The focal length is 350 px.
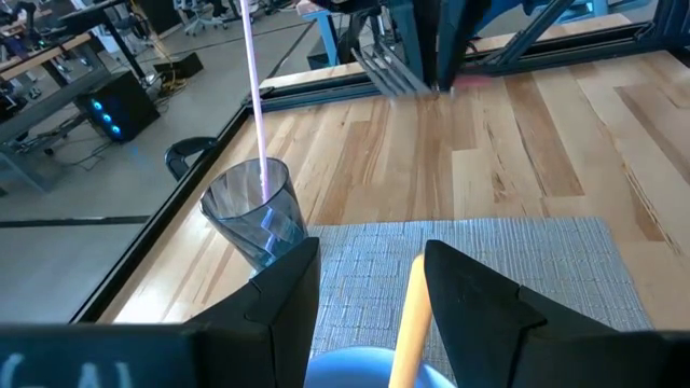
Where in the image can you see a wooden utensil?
(406, 324)

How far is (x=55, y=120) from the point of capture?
3.869m

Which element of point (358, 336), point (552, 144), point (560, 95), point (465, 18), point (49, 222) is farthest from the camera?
point (49, 222)

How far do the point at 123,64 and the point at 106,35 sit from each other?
1.201ft

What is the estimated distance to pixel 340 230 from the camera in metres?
0.450

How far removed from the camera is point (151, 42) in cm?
502.2

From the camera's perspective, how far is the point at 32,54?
109.00 inches

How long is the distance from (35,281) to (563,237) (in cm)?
285.3

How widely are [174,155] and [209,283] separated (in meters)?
0.341

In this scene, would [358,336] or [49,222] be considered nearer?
[358,336]

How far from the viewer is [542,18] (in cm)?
57.6

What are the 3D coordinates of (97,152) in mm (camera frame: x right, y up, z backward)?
(-2563, 456, -3548)

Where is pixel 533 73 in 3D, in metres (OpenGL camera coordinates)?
(0.336, 0.223, -0.627)

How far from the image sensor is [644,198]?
0.369 meters

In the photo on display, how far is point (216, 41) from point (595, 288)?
242.80 inches

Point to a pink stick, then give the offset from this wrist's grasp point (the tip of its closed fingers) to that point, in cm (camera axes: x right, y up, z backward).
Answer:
(256,98), offset (-10.4, 12.0, -24.8)

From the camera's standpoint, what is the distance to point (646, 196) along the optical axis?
14.57 inches

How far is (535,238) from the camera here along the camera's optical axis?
365 mm

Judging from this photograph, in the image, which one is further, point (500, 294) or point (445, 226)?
point (445, 226)
